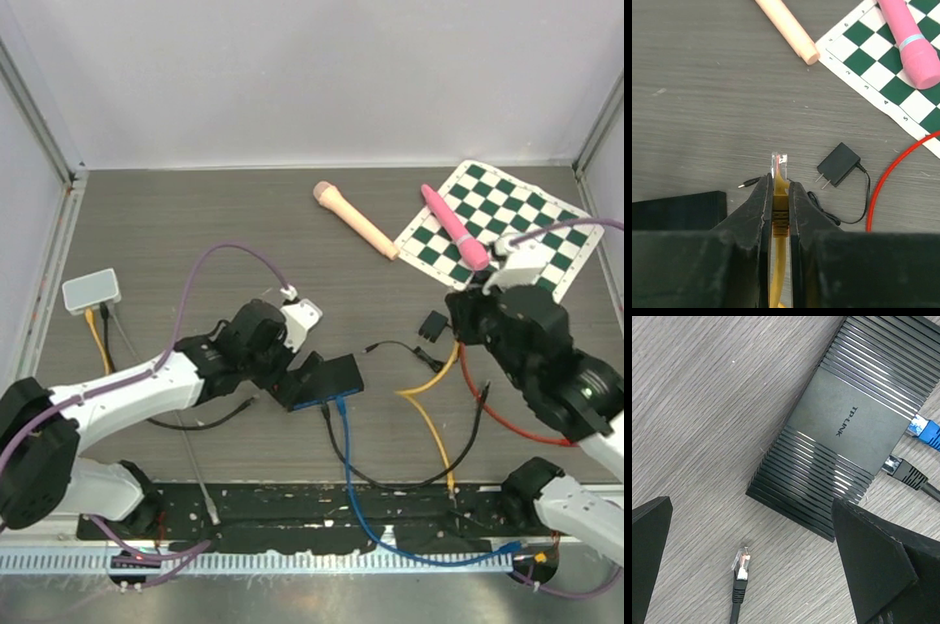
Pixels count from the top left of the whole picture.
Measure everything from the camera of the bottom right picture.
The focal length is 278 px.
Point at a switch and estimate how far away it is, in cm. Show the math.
Position in the image: (856, 425)
Edges: (805, 388), (897, 441)
Size in pixels = √((897 − 805)² + (441 − 388)²) = 106 px
True size ≈ 6.4 cm
Depth = focal length × true size / size in pixels = 278 × 6.4 / 106 = 16.8 cm
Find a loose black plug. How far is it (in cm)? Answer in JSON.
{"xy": [741, 562], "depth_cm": 19.8}
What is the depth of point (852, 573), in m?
0.121
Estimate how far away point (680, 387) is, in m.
0.192
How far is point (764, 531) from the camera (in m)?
0.207
